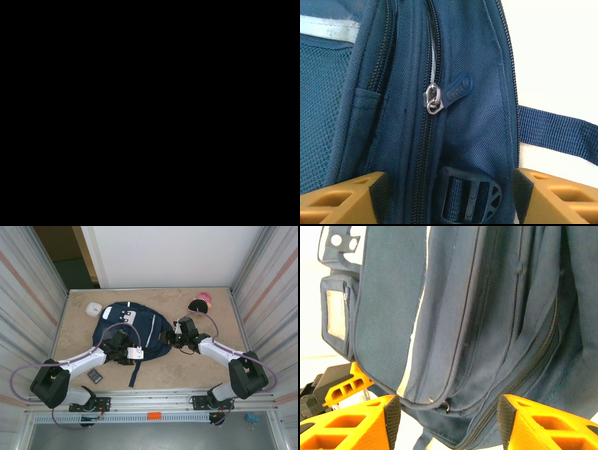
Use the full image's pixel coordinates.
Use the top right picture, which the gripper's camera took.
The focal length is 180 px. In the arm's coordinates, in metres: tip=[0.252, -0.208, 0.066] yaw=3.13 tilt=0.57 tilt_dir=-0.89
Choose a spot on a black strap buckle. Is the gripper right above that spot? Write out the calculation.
Black strap buckle: at (470, 196)
Going straight down, the gripper lands at: (459, 172)
Offset right in the image ~ 0.005 m
Offset up in the image ~ -0.014 m
Image right, in the arm's axes = (cos(yaw), sin(yaw)) = (cos(3.13), sin(3.13)) = (-1.000, 0.012)
Image up, in the arm's axes = (-sin(yaw), cos(yaw)) = (-0.012, -1.000)
Move = offset right * image right + offset up * image up = 0.005 * (-1.000, 0.012) + (-0.014) * (-0.012, -1.000) = (-0.005, 0.014) m
Target = tip + move = (0.252, -0.208) + (-0.005, 0.014) = (0.247, -0.194) m
Distance to move = sqrt((-0.005)**2 + 0.014**2) = 0.015 m
Lined up (within 0.02 m)? 0.015 < 0.02, so yes
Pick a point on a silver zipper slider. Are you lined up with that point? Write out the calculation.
Silver zipper slider: at (432, 99)
Going straight down, the gripper lands at: (459, 172)
Offset right in the image ~ -0.010 m
Offset up in the image ~ 0.042 m
Image right, in the arm's axes = (cos(yaw), sin(yaw)) = (cos(3.13), sin(3.13)) = (-1.000, 0.012)
Image up, in the arm's axes = (-sin(yaw), cos(yaw)) = (-0.012, -1.000)
Move = offset right * image right + offset up * image up = -0.010 * (-1.000, 0.012) + 0.042 * (-0.012, -1.000) = (0.009, -0.042) m
Target = tip + move = (0.252, -0.208) + (0.009, -0.042) = (0.261, -0.250) m
Distance to move = sqrt(0.009**2 + (-0.042)**2) = 0.043 m
Lined up (within 0.02 m)? 0.043 >= 0.02, so no
